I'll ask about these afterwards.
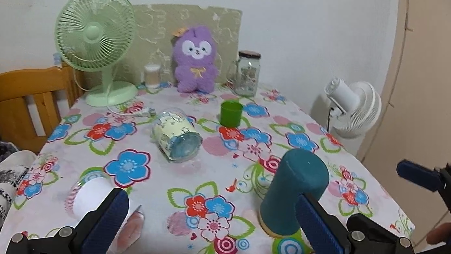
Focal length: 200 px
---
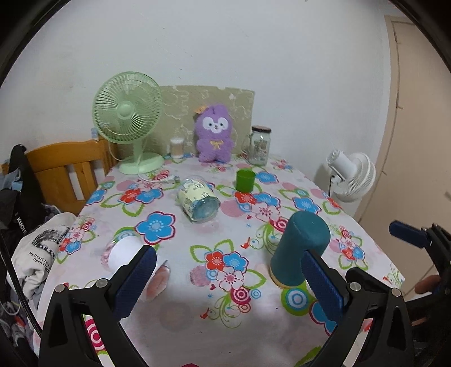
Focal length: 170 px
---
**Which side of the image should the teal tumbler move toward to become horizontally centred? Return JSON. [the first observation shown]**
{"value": "left"}

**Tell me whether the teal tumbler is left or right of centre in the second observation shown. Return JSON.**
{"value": "right"}

